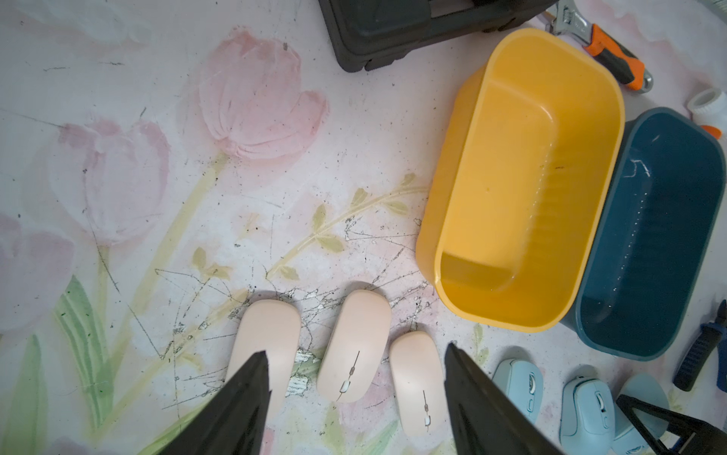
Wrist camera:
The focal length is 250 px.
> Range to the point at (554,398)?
approximately 13.7 inches
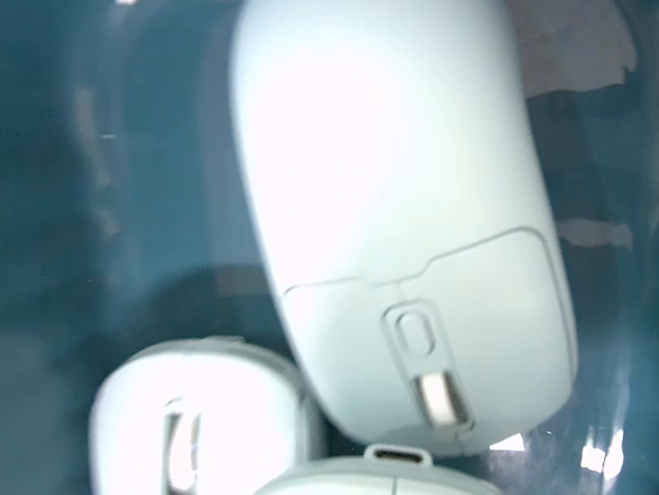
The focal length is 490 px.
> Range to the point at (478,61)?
approximately 3.0 inches
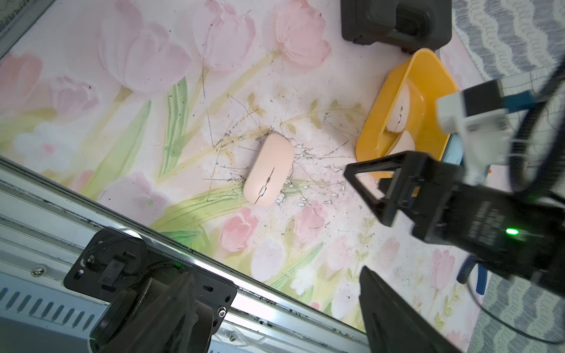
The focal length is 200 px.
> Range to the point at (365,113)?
approximately 15.6 inches
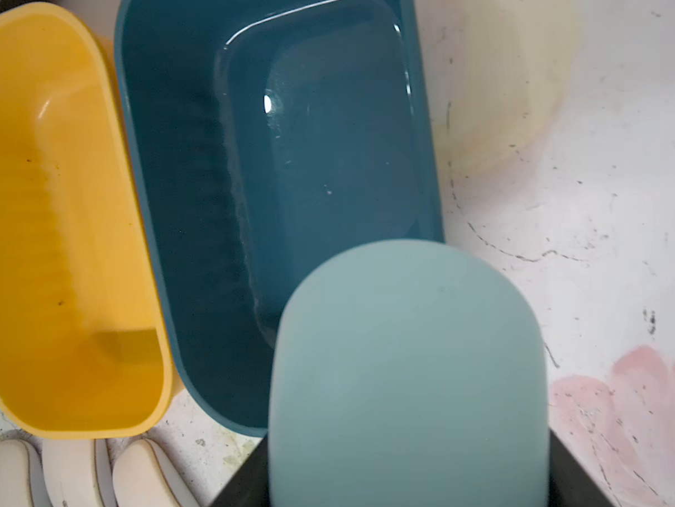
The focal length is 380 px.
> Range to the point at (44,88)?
approximately 12.5 inches
